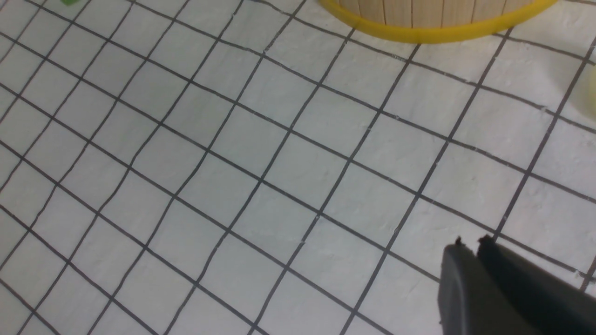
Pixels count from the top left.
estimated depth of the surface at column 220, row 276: 27.6cm.
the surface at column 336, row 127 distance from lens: 29.0cm.
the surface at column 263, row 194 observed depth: 28.7cm.
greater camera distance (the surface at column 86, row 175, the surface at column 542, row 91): The surface at column 86, row 175.
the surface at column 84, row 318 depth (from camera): 29.1cm.
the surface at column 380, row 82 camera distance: 29.2cm.
